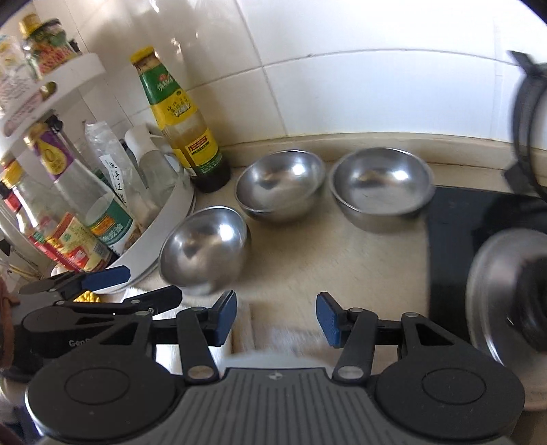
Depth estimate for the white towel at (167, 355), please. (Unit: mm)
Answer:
228
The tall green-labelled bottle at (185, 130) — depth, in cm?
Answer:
33.2
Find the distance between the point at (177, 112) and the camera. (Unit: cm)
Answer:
31.1
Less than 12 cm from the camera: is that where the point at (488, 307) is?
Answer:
No.
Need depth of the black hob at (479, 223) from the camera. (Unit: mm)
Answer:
218
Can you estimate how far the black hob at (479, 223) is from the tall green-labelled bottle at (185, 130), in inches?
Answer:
15.9
